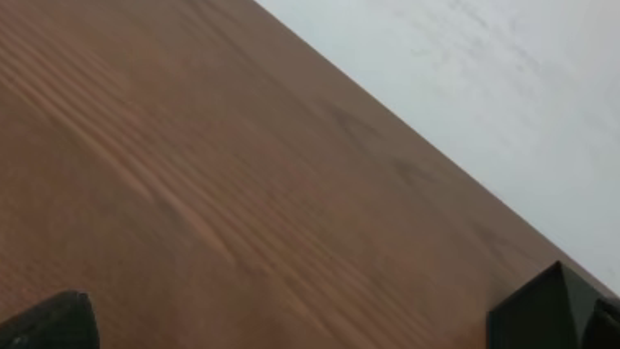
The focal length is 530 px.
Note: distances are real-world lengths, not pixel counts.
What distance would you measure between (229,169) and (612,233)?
520 millimetres

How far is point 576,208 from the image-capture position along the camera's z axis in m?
0.654

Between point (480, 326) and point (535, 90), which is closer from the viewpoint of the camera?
point (480, 326)

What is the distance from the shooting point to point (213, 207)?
35.2 cm

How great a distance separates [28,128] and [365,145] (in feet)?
1.032

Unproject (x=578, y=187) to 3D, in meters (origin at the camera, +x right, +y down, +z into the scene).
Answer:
(0.331, 0.016, 0.641)

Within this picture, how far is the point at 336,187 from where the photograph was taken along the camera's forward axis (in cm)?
45.1

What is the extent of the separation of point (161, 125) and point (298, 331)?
16.8cm

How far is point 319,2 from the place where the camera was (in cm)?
62.9

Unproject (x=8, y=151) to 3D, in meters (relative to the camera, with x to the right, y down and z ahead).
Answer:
(-0.160, -0.013, 0.289)

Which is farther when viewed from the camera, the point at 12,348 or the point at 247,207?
the point at 247,207

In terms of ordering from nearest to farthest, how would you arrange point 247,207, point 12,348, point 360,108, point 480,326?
point 12,348 < point 247,207 < point 480,326 < point 360,108

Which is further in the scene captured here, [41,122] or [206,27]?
[206,27]

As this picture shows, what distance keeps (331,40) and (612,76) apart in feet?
1.076

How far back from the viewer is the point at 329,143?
0.495 m

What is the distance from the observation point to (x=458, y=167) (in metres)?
0.641

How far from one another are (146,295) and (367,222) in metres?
0.211

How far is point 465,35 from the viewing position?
0.599 m

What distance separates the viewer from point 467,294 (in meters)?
0.462

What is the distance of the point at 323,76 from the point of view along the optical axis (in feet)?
1.927

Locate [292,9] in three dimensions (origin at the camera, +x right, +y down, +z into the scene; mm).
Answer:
(-22, -203, 641)

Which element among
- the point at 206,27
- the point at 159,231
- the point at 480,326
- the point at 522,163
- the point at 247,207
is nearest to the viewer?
the point at 159,231

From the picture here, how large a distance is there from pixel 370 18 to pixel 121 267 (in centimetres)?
44.4
